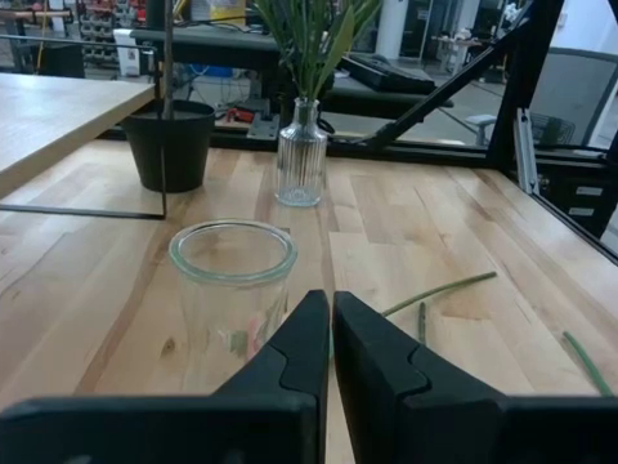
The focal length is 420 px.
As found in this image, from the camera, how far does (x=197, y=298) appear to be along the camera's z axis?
0.146 metres

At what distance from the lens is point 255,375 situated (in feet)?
0.208

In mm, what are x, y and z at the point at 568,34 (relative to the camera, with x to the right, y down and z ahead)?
(1728, -1319, 2832)

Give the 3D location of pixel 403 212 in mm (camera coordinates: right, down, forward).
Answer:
(119, -25, 535)

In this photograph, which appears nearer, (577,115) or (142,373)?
(142,373)

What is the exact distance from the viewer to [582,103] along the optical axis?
2069 mm

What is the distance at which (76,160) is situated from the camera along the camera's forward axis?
579mm

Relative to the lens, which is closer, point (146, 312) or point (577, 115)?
point (146, 312)

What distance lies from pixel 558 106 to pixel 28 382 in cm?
244.5

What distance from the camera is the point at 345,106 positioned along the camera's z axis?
94.1 centimetres

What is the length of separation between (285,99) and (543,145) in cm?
50.0

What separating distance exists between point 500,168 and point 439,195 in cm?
20.9

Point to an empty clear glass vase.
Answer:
(232, 303)

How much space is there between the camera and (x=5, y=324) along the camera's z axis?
0.295m

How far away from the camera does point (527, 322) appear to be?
1.178 feet

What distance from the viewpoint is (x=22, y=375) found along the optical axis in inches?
10.17

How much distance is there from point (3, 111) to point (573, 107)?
241.5 cm
